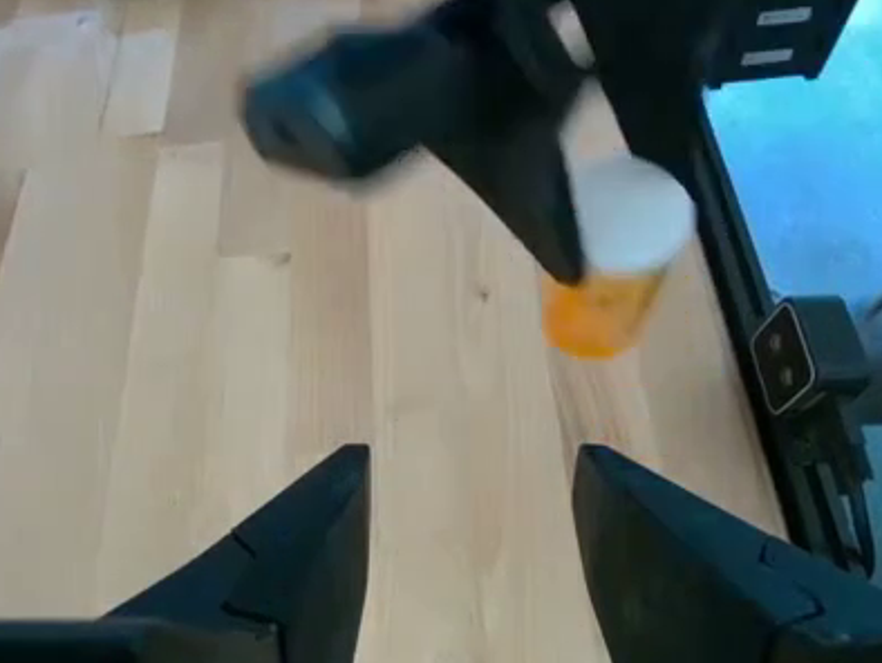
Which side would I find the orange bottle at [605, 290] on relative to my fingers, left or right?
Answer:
Right, no doubt.
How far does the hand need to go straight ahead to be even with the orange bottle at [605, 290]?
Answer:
It's 0.128 meters.
